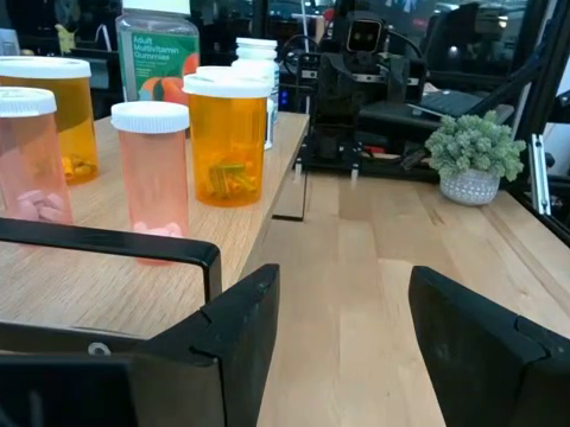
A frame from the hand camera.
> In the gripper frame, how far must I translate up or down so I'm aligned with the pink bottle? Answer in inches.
0.9 up
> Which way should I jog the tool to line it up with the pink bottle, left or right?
left
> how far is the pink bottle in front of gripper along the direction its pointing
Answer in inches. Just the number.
1.9
